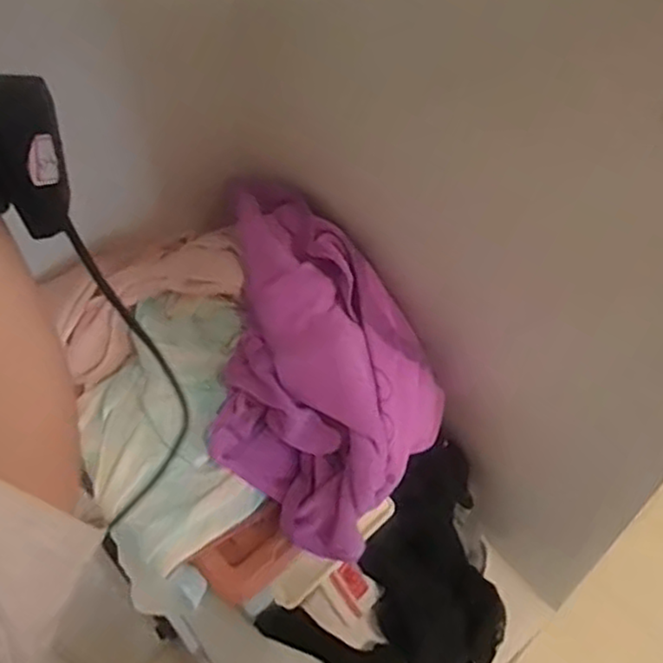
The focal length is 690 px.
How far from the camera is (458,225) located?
3.215 feet

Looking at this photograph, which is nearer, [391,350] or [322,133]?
[391,350]

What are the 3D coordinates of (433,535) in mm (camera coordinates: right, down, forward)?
(123, 240, 869)

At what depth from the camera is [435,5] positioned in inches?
31.45

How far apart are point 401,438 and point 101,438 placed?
31.5 centimetres

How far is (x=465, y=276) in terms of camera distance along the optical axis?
1.02 meters

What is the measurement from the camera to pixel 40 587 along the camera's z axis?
353 mm

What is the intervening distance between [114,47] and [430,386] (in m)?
0.46

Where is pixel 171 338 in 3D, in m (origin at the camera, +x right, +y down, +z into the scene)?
(-0.175, 0.005, 0.753)

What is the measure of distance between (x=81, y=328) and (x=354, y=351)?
0.30 m

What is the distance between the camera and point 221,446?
69.8 centimetres

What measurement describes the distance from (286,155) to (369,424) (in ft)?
1.20

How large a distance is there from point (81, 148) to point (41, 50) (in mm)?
136

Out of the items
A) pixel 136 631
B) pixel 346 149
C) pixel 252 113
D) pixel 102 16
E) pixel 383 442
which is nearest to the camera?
pixel 102 16

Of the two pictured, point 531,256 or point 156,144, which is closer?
point 156,144

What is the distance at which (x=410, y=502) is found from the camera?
0.89m

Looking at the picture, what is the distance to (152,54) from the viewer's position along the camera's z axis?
650 millimetres

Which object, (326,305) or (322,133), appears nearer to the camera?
(326,305)

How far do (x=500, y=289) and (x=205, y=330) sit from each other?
0.47 metres

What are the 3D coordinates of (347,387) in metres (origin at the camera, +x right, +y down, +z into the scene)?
(0.016, 0.053, 0.689)

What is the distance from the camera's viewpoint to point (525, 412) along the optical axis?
104.0 cm

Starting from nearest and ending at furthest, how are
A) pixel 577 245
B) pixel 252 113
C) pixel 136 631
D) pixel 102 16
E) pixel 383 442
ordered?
pixel 102 16 → pixel 383 442 → pixel 252 113 → pixel 577 245 → pixel 136 631

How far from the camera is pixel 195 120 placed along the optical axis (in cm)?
74.9
